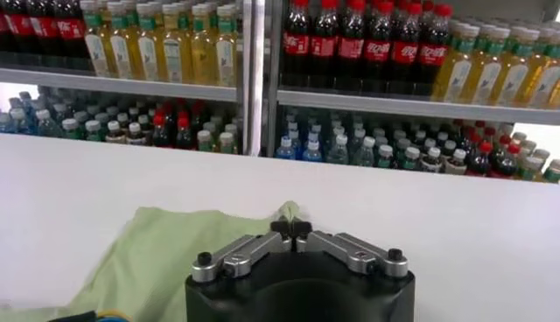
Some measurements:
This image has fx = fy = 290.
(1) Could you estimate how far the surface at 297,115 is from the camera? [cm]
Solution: ~105.7 centimetres
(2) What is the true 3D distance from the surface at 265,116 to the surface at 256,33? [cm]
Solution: ~21.0 centimetres
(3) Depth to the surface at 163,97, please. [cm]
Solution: ~106.7 centimetres
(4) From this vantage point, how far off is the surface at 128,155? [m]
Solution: ~0.296 metres
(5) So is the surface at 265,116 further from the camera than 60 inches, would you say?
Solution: no
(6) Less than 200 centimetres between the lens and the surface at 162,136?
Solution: yes
